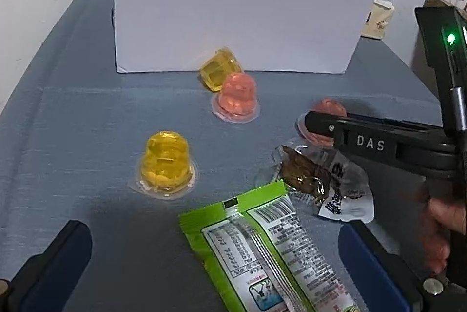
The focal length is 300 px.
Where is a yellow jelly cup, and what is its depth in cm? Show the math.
Location: (167, 161)
Edge pixels: (140, 163), (192, 163)
Apparent size = 192 - 140 = 52 px
True size ≈ 3.6 cm
Depth = focal length · true size / apparent size = 300 · 3.6 / 52 = 20.8 cm
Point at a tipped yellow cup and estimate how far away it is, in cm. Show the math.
Location: (221, 68)
Edge pixels: (202, 83), (235, 56)
Apparent size = √((235 - 202)² + (83 - 56)²) = 43 px
True size ≈ 4.1 cm
Depth = focal length · true size / apparent size = 300 · 4.1 / 43 = 28.6 cm
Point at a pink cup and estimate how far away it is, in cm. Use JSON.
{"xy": [238, 95], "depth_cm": 26.2}
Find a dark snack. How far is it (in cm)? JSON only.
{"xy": [321, 178], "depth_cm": 22.0}
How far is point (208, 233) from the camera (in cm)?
17.7
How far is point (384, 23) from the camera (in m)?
0.470
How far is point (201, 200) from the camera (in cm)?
20.5
